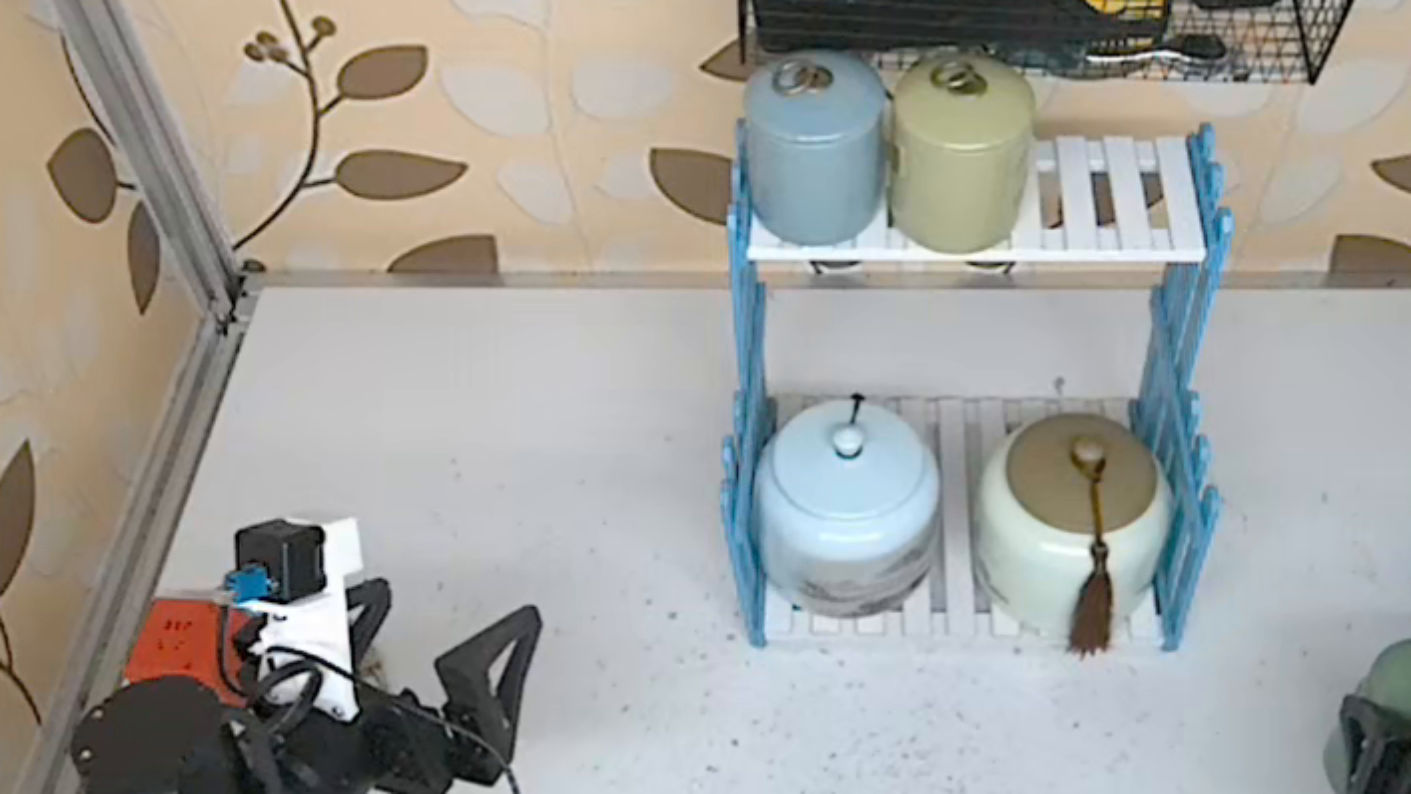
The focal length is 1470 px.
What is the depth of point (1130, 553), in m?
0.937
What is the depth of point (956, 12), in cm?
86.5
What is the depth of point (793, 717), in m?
0.982
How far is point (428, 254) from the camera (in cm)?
124.8
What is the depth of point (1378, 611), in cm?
102.5
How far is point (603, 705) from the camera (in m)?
0.992
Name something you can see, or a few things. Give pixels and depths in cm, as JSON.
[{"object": "blue cylindrical tea canister", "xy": [817, 120], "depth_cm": 81.2}, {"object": "cream jar with tassel", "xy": [1070, 503], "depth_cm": 93.7}]
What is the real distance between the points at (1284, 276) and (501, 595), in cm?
70.2
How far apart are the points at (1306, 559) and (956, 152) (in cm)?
44.2
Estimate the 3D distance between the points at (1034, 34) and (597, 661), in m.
0.502
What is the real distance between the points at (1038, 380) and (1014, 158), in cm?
36.8
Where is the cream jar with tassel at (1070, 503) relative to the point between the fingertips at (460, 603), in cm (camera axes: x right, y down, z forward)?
34.6, -4.3, 17.3
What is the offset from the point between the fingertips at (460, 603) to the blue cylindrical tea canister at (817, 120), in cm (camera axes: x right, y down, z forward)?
18.5, -26.1, 4.8
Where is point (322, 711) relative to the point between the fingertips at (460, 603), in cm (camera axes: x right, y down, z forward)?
-3.8, 3.7, -9.7
